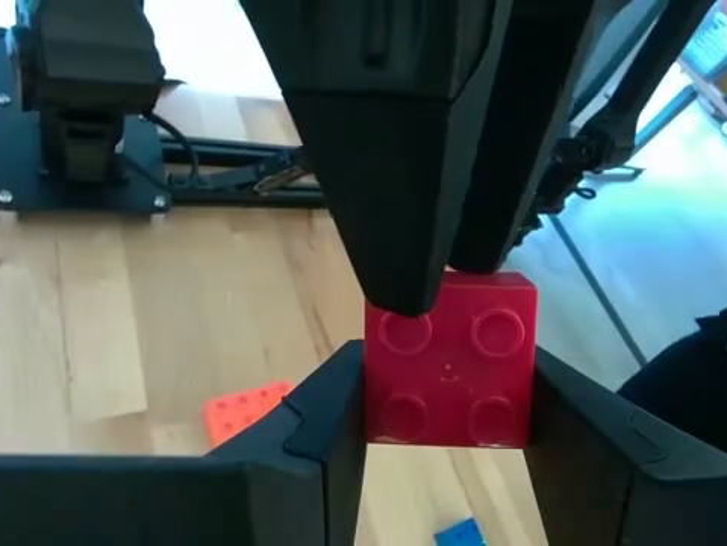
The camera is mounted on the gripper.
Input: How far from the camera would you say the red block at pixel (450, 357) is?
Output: 94 mm
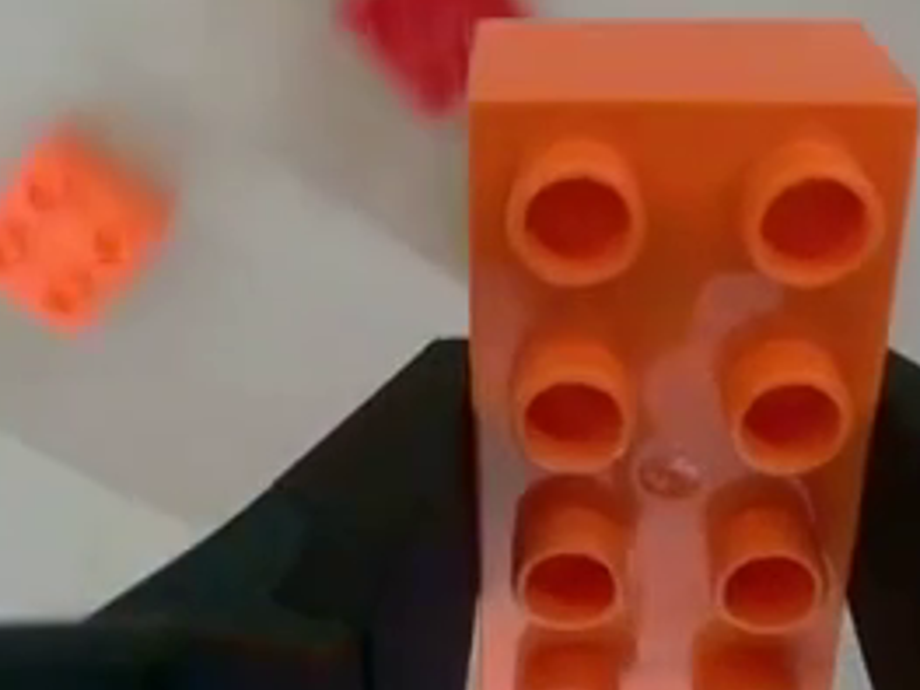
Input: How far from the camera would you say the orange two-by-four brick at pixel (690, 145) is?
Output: 78 mm
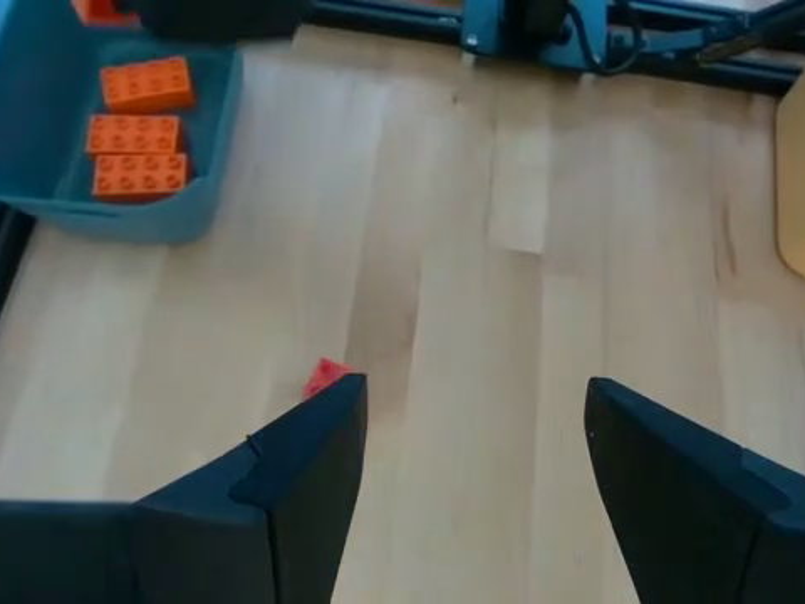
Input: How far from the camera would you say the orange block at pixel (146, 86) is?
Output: 423 mm
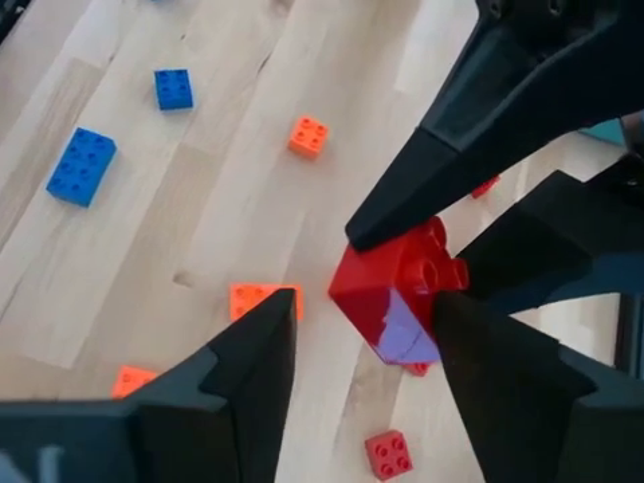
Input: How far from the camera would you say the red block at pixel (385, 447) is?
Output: 387 mm
